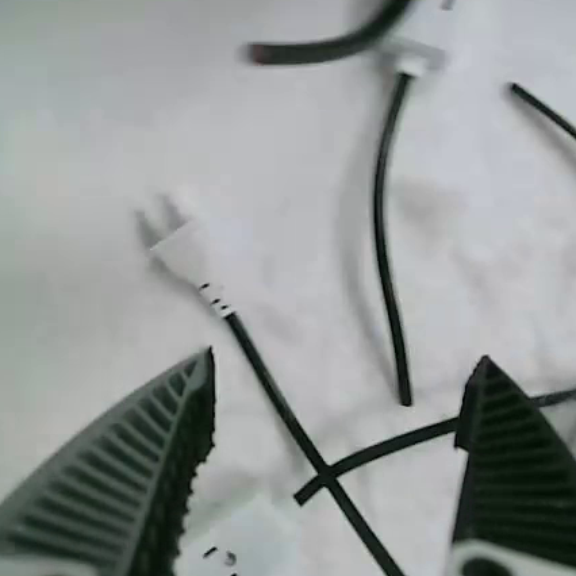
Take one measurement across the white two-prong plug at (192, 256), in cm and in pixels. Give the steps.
Real size ≈ 1.8 cm
Edge pixels: (163, 267), (208, 251)
Apparent size = √((208 − 163)² + (267 − 251)²) = 48 px
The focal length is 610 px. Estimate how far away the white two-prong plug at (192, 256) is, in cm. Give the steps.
Depth = focal length × real size ÷ apparent size = 610 × 1.8 ÷ 48 = 22.9 cm
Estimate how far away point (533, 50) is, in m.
0.214
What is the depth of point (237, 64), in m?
0.226
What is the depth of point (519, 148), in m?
0.217
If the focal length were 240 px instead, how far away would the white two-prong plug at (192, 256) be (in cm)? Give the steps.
Depth = focal length × real size ÷ apparent size = 240 × 1.8 ÷ 48 = 9.0 cm
